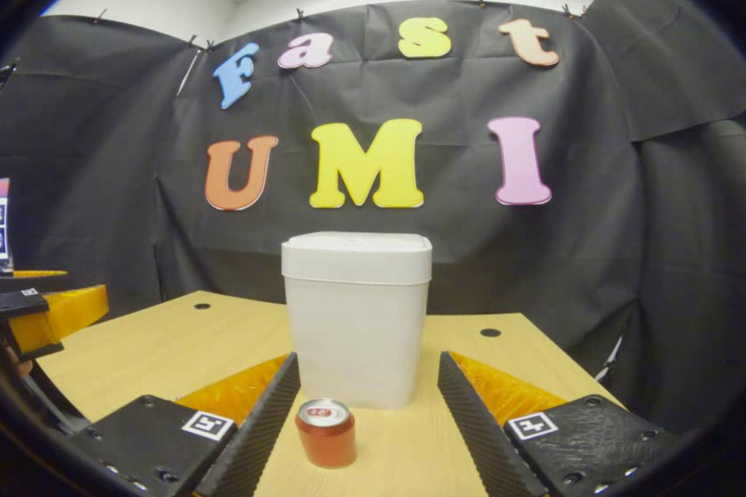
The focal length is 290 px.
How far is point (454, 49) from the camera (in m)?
0.779
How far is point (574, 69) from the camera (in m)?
0.619
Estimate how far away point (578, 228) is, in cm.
69.4
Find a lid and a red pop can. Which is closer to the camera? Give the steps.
Lid: pixel (336, 256), depth ≈ 34.5 cm
Red pop can: pixel (323, 421), depth ≈ 24.3 cm
Compare the depths: 24.3 < 34.5
Answer: red pop can
